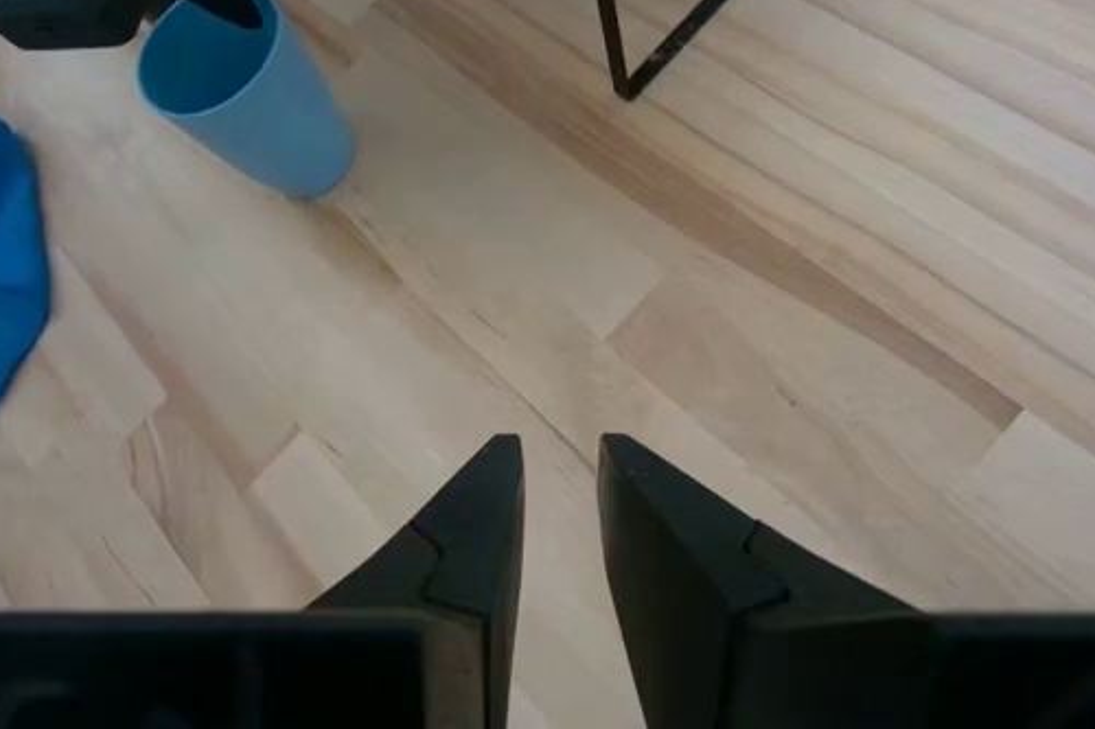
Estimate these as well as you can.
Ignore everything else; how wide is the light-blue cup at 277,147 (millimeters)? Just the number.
69
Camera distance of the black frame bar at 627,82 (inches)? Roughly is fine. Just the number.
15
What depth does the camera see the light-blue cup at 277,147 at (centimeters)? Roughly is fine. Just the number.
36
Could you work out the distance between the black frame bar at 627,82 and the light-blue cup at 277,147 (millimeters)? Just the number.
188
